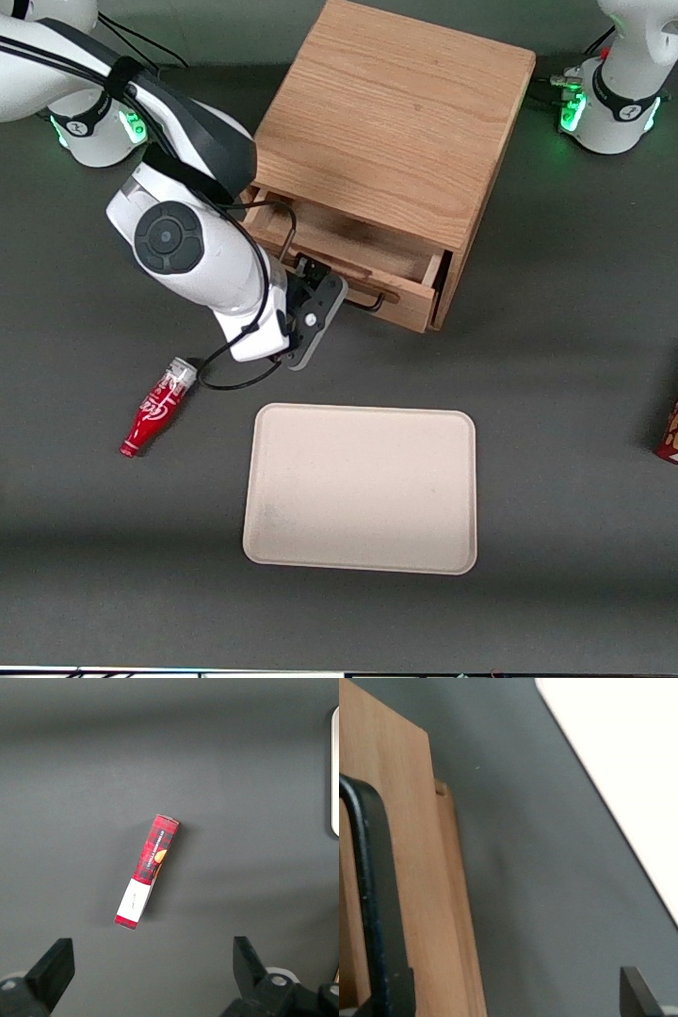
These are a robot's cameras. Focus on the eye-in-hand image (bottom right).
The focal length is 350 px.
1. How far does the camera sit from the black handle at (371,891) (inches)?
Approx. 4.8 inches.
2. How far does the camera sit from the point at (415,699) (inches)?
Approx. 18.1 inches.
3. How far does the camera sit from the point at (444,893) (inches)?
Approx. 10.3 inches.
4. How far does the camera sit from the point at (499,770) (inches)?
Approx. 16.3 inches.
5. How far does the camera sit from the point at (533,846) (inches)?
Approx. 15.7 inches.
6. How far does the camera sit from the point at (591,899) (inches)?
Approx. 14.7 inches.
